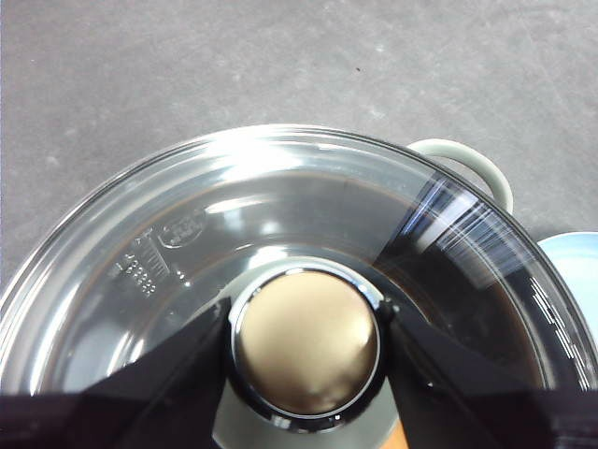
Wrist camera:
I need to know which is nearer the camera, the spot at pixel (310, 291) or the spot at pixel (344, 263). The spot at pixel (310, 291) is closest.
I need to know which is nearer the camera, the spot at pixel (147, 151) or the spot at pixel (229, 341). The spot at pixel (229, 341) is closest.
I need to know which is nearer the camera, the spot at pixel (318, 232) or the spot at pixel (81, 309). The spot at pixel (81, 309) is closest.
